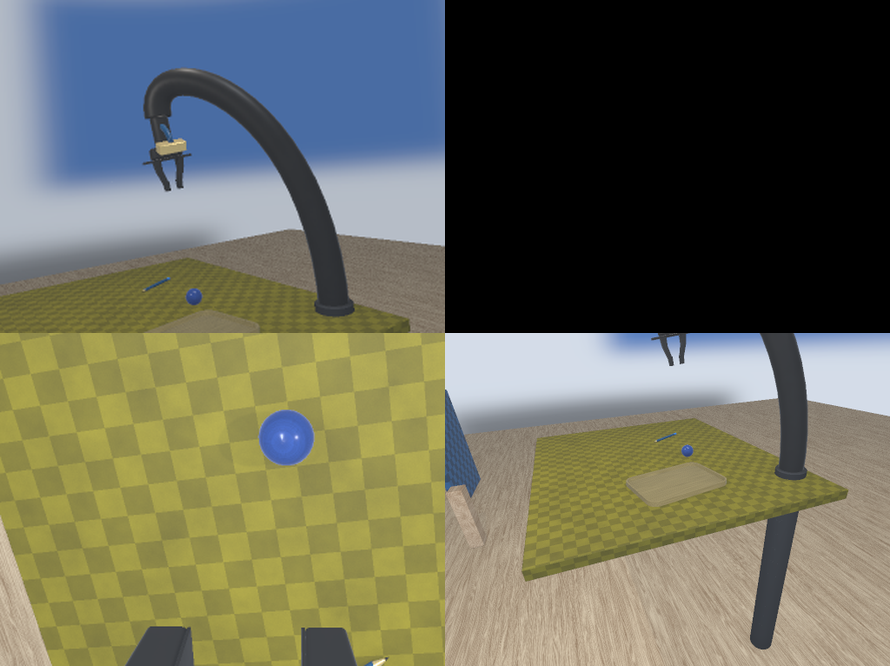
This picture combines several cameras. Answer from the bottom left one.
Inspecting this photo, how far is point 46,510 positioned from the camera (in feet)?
1.578

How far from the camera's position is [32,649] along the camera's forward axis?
158.5 centimetres

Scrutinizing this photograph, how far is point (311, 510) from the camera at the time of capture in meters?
0.414

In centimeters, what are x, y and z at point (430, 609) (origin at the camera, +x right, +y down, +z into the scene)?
(18.2, 9.6, 41.1)

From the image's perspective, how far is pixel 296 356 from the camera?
38.2 centimetres

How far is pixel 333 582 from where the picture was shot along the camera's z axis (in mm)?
428

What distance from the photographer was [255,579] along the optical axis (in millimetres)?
446

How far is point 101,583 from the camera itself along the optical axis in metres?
0.490

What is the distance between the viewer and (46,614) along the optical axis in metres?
0.517

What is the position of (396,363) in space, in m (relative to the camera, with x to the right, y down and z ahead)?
(0.131, -0.103, 0.363)

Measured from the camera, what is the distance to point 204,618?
18.60 inches

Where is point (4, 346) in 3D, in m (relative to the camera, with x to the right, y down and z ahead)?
(-0.179, -0.127, 0.443)
